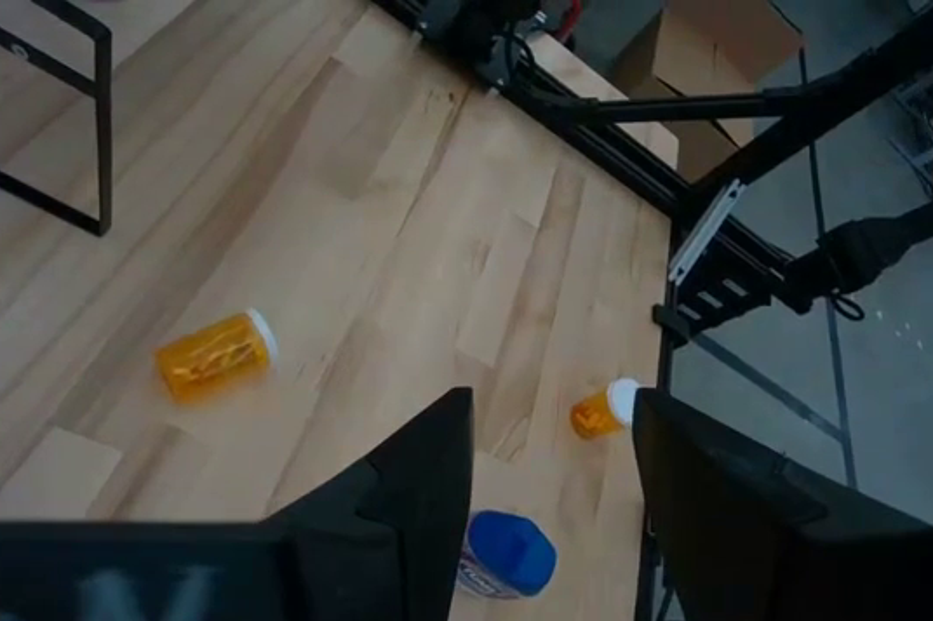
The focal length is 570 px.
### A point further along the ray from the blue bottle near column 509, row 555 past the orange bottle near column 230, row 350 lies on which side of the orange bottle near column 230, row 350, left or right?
left

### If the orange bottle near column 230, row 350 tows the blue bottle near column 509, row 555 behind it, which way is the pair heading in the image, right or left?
left

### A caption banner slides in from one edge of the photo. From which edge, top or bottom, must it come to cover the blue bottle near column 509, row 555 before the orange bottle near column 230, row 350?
bottom

